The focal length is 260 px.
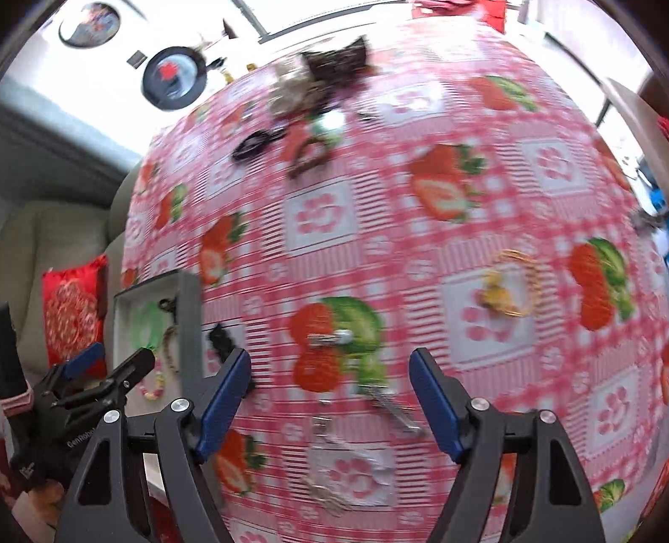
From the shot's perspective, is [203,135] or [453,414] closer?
[453,414]

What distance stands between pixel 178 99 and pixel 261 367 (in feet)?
5.95

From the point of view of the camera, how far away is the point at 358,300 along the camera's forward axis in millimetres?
211

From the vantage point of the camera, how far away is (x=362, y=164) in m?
0.25

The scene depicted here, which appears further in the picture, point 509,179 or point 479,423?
point 509,179

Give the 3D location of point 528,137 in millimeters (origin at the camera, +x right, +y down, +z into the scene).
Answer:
(205, -145, 190)

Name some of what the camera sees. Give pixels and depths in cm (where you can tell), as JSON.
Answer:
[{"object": "silver clip", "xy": [331, 337], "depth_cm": 20.7}, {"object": "gold bangle", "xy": [511, 289]}]

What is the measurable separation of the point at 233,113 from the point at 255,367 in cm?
41.4

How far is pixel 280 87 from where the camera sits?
0.29 m

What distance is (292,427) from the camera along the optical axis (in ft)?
0.65

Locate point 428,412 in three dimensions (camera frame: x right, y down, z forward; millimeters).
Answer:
(36, 52, 83)

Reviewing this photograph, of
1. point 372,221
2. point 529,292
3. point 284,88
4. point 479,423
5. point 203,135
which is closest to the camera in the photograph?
point 479,423

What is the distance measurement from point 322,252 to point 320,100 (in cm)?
22.5

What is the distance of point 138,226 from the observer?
0.39 metres

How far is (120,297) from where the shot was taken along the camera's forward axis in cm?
31.6

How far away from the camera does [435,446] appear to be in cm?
15.6

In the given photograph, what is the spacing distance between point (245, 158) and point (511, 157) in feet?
1.04

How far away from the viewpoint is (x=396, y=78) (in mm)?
270
